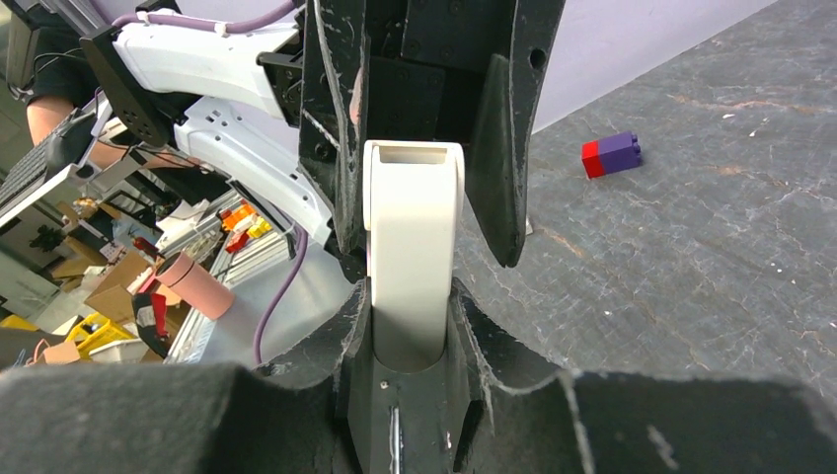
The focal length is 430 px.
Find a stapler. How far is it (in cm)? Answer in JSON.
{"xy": [412, 226], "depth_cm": 11.1}
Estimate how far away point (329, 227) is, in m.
0.46
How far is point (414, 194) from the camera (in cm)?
10.9
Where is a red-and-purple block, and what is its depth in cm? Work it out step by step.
Location: (609, 155)
Edge pixels: (606, 138), (616, 172)
Size in the image = sqrt((616 - 606)^2 + (172 - 138)^2) = 35 px
Real size: about 4.2 cm
Distance = focal length * real size / size in the image = 430 * 4.2 / 35 = 51.6 cm
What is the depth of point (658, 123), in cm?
53.3
